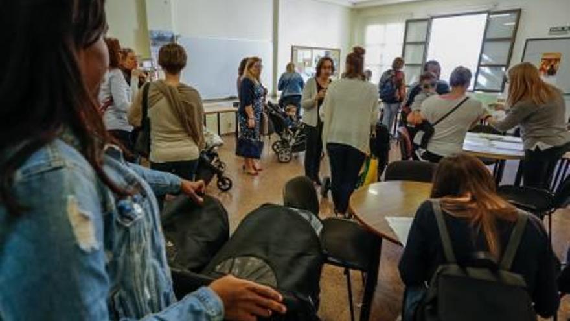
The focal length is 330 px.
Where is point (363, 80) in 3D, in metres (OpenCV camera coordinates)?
(0.62, -0.63, 2.62)

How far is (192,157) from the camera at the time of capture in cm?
228

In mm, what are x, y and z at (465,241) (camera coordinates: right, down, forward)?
(632, 284, 1166)

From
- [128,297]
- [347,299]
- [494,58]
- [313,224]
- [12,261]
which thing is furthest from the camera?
[494,58]

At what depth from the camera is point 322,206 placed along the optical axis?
343 cm

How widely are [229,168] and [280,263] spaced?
367 cm

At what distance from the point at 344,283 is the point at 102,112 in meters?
2.05

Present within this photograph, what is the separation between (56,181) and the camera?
15.6 inches

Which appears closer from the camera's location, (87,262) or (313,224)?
(87,262)

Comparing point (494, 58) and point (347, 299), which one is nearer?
point (347, 299)

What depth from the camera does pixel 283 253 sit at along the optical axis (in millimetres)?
1111

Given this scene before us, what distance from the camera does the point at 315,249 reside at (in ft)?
3.90

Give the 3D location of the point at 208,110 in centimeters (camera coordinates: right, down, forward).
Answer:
(-132, -86, 577)

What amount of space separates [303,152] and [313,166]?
1.81 meters

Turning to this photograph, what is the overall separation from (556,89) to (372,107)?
4.65ft

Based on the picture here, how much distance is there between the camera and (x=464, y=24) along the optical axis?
7.36m

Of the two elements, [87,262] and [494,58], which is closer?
[87,262]

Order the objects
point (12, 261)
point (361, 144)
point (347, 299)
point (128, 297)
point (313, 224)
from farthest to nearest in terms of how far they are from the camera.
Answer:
point (361, 144) > point (347, 299) > point (313, 224) > point (128, 297) > point (12, 261)

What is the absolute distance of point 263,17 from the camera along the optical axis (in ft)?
22.7

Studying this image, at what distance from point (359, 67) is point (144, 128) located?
5.39 feet

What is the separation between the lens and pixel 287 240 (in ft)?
3.82

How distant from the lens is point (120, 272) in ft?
1.75

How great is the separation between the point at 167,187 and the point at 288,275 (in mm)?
481
